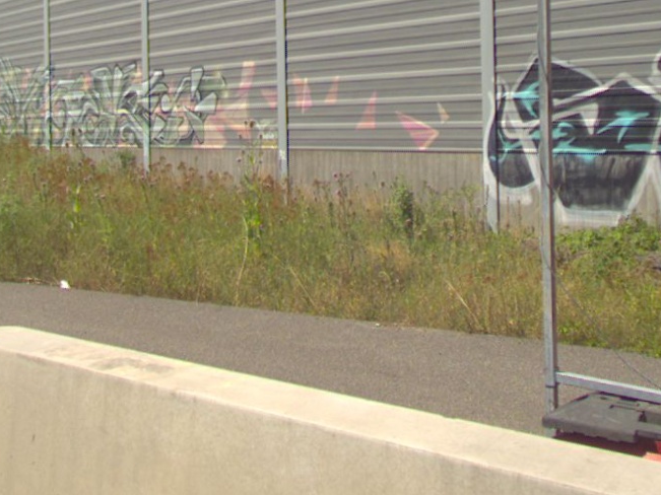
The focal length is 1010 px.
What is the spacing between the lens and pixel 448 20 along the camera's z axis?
12818 millimetres

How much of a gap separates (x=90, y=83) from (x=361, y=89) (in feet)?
25.7

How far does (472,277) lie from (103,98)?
1251cm

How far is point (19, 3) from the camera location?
2198 centimetres

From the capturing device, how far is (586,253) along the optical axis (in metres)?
11.0

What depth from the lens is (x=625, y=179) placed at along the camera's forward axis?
1127cm

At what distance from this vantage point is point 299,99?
597 inches

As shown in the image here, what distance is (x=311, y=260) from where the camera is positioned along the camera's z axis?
9299 mm

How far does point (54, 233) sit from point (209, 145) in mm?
6907

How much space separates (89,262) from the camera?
941 cm

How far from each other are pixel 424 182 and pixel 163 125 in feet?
20.9

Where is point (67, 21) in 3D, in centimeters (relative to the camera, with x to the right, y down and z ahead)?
(-549, -455, 2040)

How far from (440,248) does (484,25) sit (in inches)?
148

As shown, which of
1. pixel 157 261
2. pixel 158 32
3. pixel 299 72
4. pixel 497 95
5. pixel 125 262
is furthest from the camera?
pixel 158 32

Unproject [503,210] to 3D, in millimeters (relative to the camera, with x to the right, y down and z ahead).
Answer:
(2079, -456, 12530)

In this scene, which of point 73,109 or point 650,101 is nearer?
point 650,101

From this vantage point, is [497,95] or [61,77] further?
[61,77]

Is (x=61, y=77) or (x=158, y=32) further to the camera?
(x=61, y=77)

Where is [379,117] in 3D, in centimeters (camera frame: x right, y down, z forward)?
(66, -174, 1387)

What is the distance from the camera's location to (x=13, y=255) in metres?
10.1

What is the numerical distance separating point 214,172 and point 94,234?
702 centimetres

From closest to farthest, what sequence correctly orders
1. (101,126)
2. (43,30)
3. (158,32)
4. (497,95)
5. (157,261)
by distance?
(157,261), (497,95), (158,32), (101,126), (43,30)

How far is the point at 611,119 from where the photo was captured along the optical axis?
11.4 meters
